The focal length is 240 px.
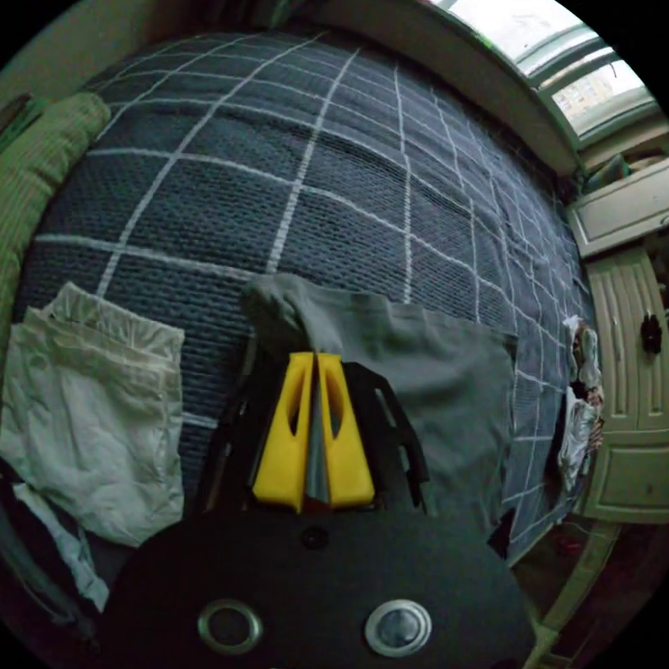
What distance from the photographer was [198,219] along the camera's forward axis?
27.1 centimetres

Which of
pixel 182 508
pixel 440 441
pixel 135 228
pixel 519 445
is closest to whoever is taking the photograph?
pixel 182 508

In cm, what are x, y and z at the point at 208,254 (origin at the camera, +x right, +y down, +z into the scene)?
(-16.0, -10.5, 26.9)

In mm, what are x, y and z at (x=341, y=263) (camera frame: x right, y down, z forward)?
(11, -104, 340)

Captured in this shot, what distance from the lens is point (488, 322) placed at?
48.2cm

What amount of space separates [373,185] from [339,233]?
0.514ft

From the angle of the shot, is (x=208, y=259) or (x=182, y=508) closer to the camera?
(x=182, y=508)

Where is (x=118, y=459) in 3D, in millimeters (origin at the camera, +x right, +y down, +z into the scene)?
(-233, 130, 165)

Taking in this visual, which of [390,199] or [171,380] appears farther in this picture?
[390,199]

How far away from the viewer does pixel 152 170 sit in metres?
0.250

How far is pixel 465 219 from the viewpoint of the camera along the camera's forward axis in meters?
0.516

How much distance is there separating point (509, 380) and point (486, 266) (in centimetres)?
29.0

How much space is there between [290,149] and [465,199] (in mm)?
475

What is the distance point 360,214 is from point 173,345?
339mm

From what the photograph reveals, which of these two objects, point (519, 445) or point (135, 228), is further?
point (519, 445)

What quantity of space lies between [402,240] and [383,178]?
148 mm

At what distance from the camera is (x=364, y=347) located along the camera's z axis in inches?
12.70

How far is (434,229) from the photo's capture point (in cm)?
45.0

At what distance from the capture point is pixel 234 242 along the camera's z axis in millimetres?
285

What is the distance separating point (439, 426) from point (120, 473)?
1.521 feet

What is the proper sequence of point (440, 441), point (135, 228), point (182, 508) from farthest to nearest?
1. point (440, 441)
2. point (135, 228)
3. point (182, 508)

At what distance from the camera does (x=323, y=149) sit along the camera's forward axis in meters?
0.377

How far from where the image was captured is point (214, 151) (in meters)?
0.294
